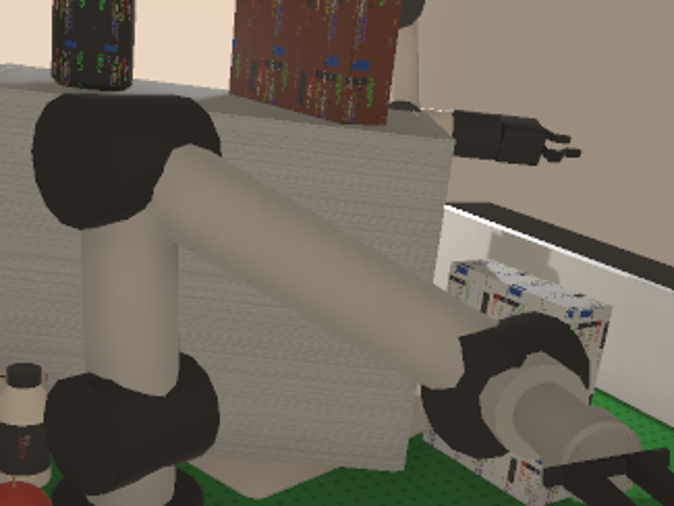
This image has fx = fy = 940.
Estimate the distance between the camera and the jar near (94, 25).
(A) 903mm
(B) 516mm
(A) 903mm
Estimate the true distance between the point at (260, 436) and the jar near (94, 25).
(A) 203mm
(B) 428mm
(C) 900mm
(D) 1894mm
(B) 428mm
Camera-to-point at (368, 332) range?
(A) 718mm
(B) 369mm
(A) 718mm
